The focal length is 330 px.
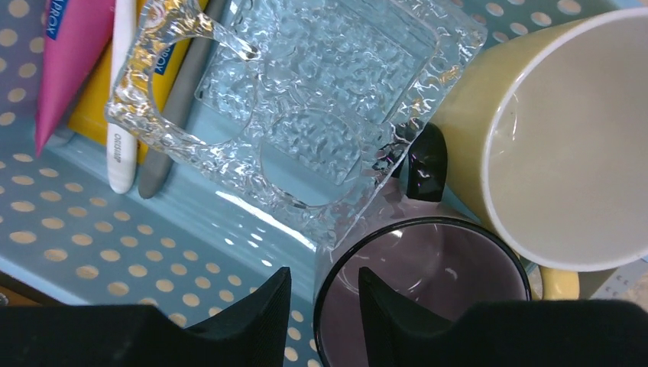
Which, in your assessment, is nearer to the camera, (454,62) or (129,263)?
(454,62)

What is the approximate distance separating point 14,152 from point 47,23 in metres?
0.08

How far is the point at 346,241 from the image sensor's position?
0.435ft

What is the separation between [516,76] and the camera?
3.67 inches

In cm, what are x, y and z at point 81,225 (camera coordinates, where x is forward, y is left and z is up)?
(16.6, 12.5, -1.9)

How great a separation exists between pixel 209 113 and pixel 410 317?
6.50 inches

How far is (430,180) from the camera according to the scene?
0.13 meters

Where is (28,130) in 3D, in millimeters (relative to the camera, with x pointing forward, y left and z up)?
(187, 172, 33)

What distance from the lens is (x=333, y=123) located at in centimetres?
19.8

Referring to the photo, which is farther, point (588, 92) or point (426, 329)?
point (588, 92)

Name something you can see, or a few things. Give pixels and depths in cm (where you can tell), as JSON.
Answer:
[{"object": "pink tube", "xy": [65, 62], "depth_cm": 15.3}, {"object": "yellow tube", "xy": [91, 115], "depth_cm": 18.4}, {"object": "grey stick", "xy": [155, 173], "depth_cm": 19.5}, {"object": "yellow mug", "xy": [566, 130], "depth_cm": 15.3}, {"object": "dark purple mug", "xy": [428, 290]}, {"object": "clear glass dish", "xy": [306, 100]}]

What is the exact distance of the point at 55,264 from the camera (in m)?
0.14

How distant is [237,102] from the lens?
194 mm

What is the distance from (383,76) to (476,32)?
8.5 centimetres

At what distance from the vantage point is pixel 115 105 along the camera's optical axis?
0.378ft

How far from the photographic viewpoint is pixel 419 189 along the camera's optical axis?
0.434 feet

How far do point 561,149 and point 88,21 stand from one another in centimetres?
22.9

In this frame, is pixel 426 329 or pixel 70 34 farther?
pixel 70 34
